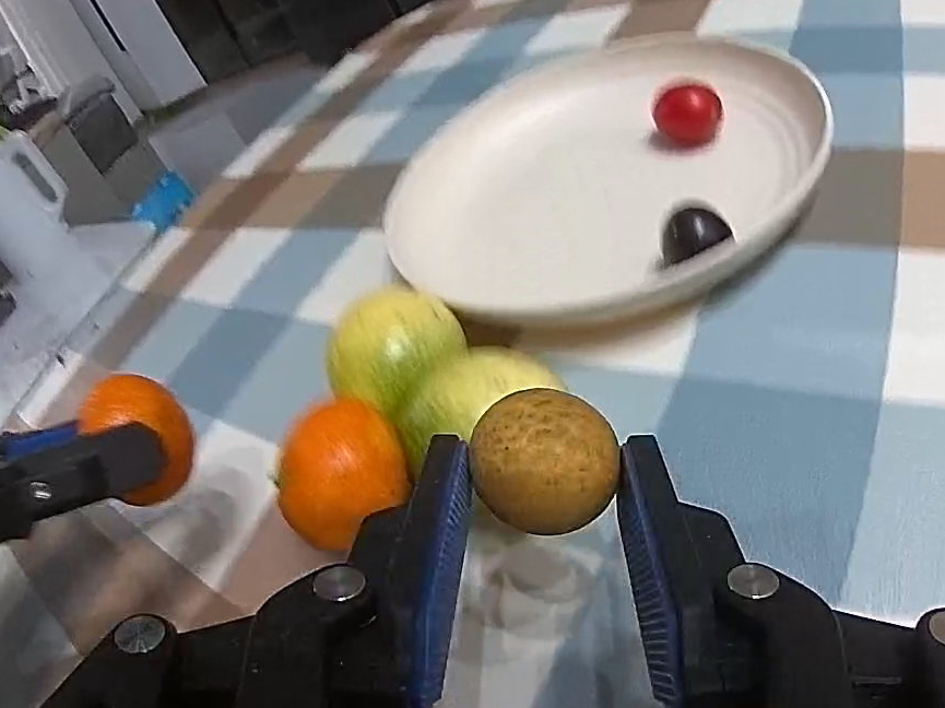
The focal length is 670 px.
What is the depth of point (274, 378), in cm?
28.8
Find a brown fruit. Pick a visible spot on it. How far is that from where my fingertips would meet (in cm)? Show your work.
Where the fingertips would meet: pixel (546, 479), depth ≈ 12.9 cm
Brown fruit: pixel (542, 451), depth ≈ 11.4 cm
Ahead = object depth − fingertip depth = 11.4 − 12.9 = -1.5 cm
Right of the fingertips ≈ -0.1 cm
Down from the fingertips ≈ -0.9 cm
Total distance = √(ahead² + right² + down²) = √((-1.5)² + (-0.1)² + (-0.9)²) = 1.8 cm
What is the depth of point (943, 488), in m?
0.15
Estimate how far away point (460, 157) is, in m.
0.34
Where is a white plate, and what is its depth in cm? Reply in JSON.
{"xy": [530, 214], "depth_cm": 30.0}
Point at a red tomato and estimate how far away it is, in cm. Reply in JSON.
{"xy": [687, 110], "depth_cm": 28.1}
